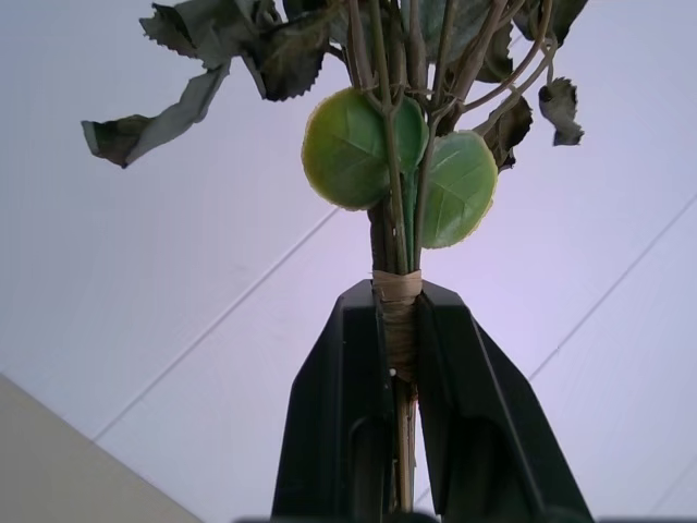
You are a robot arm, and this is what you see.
Question: Are the camera and point (203, 382) less than 50 inches apart? Reply YES or NO.
Answer: YES

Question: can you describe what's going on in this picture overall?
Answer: a black two-fingered gripper is holding a bunch of stems bound together with tan wrapping. there are dark, curled leaves and two round green leaves with yellowish edges above the grip. behind it is a pale surface crossed by thin diagonal lines, with a beige area in the bottom left corner.

Question: What depth would a depth sensor at the camera report for the point at (404, 163)? Report lengths in inches. A rough figure will do. Just the number.
Answer: 4

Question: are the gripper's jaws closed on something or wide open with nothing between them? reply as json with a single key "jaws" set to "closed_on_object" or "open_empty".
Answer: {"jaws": "closed_on_object"}

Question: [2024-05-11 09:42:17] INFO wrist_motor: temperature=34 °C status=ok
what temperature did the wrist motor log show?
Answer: 34 °c

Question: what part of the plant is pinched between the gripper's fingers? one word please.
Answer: stems

